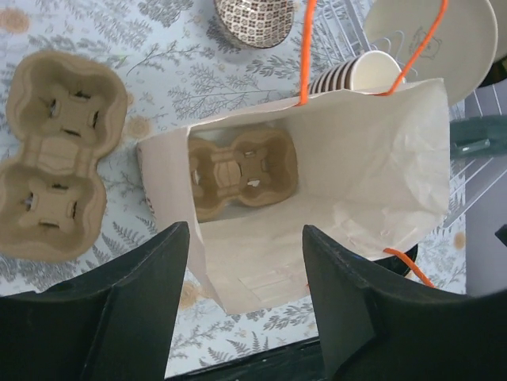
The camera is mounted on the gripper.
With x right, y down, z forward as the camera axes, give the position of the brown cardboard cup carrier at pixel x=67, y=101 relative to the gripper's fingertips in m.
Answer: (-0.205, -0.123, 0.203)
